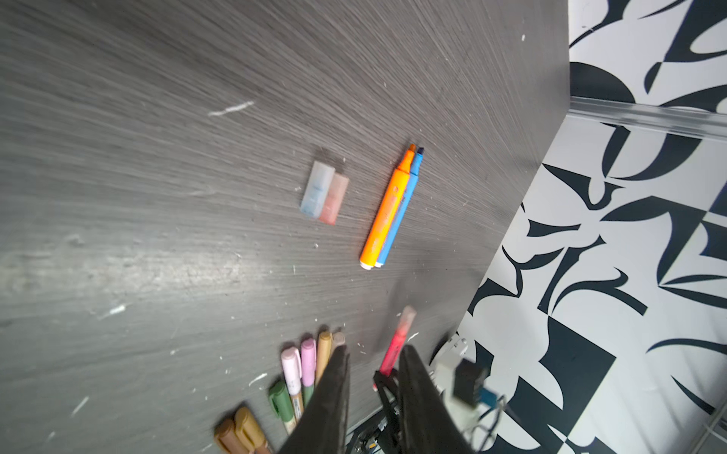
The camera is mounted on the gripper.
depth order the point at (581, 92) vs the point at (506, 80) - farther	The point at (581, 92).
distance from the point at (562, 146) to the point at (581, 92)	12.1 cm.
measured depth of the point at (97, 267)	12.2 cm.
